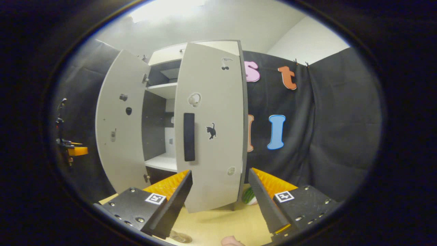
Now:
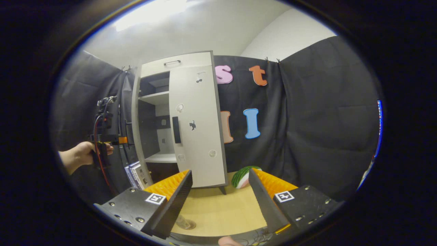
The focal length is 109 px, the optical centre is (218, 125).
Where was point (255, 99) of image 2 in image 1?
[283, 104]
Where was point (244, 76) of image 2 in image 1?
[272, 77]
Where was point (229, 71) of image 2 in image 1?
[256, 68]
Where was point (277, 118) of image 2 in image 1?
[304, 128]
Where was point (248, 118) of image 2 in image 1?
[273, 125]
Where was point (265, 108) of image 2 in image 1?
[292, 116]
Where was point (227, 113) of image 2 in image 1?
[251, 117]
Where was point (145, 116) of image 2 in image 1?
[152, 110]
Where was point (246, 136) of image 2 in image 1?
[268, 146]
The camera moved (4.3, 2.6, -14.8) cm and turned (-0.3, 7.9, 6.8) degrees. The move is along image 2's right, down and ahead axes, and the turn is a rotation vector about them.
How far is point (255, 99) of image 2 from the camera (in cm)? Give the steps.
Same point in image 1: (283, 104)
Lens distortion: too large to triangulate
Estimated depth ≈ 99.9 cm
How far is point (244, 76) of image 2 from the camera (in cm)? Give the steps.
Same point in image 1: (272, 77)
Lens distortion: too large to triangulate
Estimated depth ≈ 98.1 cm
